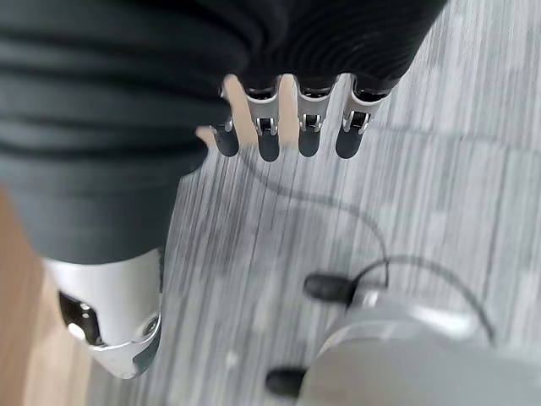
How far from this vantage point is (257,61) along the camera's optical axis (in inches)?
2.96

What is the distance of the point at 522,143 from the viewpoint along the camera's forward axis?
0.557 meters

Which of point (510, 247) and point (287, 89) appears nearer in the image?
point (287, 89)

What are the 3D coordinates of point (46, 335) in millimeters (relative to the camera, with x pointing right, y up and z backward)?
(-477, -270, -607)

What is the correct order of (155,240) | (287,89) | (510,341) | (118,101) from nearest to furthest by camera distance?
1. (118,101)
2. (155,240)
3. (287,89)
4. (510,341)

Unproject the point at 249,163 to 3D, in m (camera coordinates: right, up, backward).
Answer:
(-0.016, 0.126, -0.636)

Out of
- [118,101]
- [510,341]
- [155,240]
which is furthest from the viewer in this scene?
[510,341]

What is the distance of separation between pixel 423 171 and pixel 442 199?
7.1cm

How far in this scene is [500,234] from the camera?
1.808 ft

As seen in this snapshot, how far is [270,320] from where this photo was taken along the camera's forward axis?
60.5cm

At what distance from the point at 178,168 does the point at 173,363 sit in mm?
691

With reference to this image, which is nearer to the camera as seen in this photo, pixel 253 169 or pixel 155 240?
pixel 155 240

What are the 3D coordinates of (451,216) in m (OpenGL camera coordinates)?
(0.414, 0.001, -0.566)

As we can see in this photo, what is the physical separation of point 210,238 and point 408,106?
1.773 ft

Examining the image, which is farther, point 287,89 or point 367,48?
point 287,89

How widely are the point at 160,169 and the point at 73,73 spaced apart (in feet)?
0.068

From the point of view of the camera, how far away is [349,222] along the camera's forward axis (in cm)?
59.4

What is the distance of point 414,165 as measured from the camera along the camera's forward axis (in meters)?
0.583

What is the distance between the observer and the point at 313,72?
0.082m

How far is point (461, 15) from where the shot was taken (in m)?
0.592

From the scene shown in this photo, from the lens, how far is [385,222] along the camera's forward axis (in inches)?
23.00

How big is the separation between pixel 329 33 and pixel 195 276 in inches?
24.47

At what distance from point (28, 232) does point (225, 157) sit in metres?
0.608
